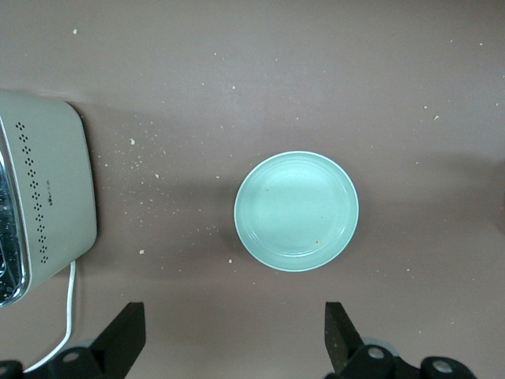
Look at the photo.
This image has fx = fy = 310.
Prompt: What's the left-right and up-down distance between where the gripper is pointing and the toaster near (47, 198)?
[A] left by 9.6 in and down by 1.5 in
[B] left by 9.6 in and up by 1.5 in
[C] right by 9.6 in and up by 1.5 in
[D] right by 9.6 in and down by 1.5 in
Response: [B]

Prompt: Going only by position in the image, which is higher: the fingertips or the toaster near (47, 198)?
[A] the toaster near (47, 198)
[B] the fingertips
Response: [A]

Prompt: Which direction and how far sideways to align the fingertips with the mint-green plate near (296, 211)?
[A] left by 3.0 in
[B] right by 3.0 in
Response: [B]

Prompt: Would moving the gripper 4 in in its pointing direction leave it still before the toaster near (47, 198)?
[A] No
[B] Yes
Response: [B]

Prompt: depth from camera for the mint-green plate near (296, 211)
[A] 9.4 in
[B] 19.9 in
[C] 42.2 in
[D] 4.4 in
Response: [B]

